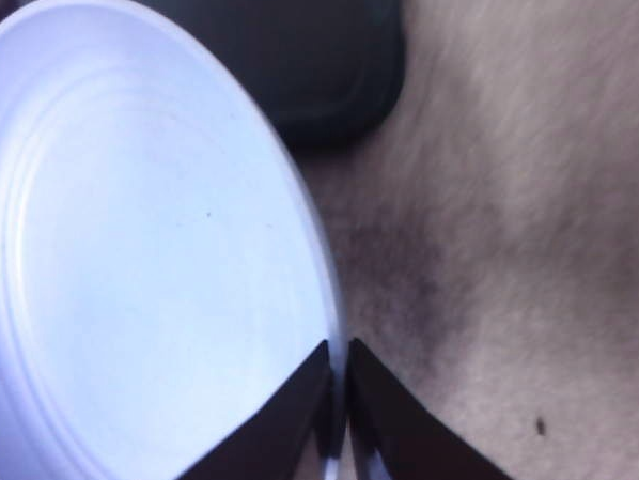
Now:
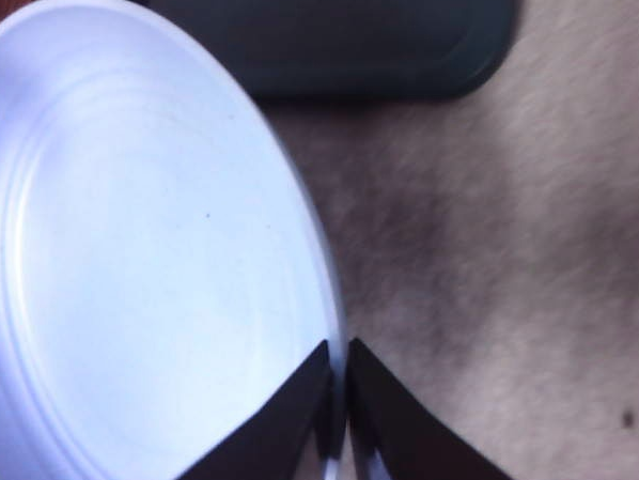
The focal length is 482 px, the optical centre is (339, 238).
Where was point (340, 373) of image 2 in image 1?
on the gripper
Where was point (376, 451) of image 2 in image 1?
on the gripper
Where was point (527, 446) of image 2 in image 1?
hidden
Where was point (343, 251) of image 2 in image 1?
hidden
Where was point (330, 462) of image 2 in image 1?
on the gripper
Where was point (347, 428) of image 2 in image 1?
on the gripper
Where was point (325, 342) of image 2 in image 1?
on the gripper
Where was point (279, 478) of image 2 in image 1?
on the gripper
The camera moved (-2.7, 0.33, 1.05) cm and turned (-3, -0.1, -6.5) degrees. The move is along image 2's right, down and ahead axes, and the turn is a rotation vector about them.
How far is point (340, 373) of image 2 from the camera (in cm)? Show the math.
In image 1: it moves with the camera, so can't triangulate
Depth by eye ≈ 10.6 cm
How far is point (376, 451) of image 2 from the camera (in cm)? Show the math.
In image 1: it moves with the camera, so can't triangulate
Depth by eye ≈ 7.7 cm
